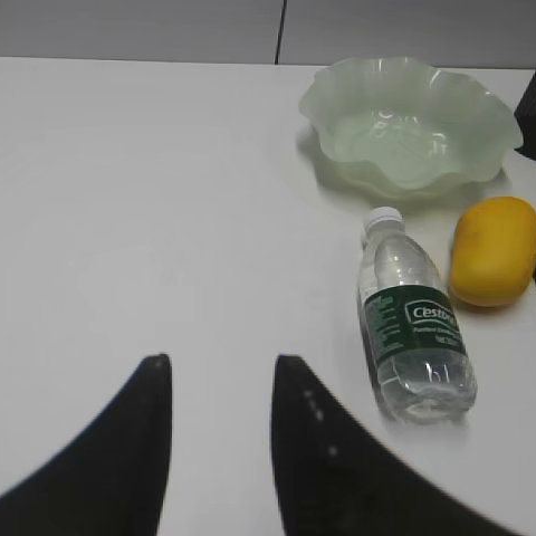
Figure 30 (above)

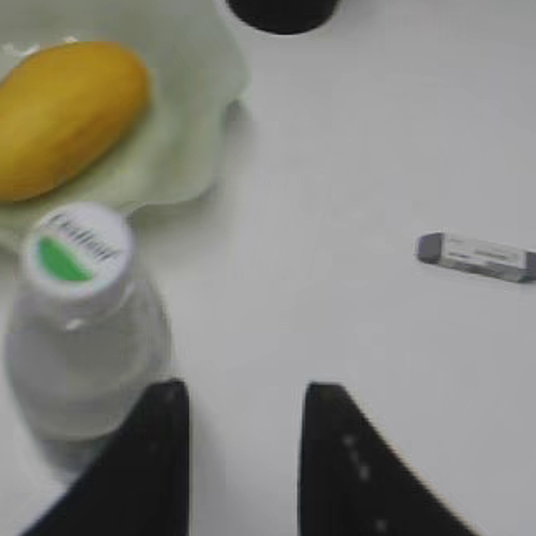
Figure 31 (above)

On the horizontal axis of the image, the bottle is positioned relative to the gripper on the left.
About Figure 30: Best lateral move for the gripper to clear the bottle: left.
